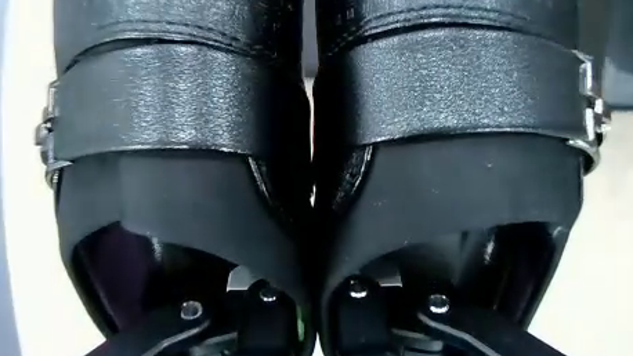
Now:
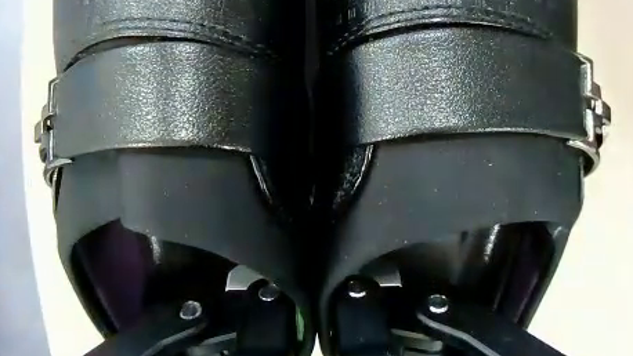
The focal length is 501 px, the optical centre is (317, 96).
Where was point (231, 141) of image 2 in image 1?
moved
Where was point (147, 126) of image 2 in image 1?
moved
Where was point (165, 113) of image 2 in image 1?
moved
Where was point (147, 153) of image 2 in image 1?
moved
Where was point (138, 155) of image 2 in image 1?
moved
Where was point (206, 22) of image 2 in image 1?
moved
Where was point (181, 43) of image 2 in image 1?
moved
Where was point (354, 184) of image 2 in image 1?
on the gripper
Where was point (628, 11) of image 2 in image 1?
out of view
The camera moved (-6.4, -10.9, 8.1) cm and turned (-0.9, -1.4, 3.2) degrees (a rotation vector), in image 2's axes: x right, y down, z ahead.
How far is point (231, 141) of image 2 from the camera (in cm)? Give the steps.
Match in image 1: it moved, so can't triangulate
Depth by eye ~ 9.9 cm
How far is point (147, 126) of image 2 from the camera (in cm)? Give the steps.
Match in image 1: it moved, so can't triangulate
Depth by eye ~ 9.5 cm
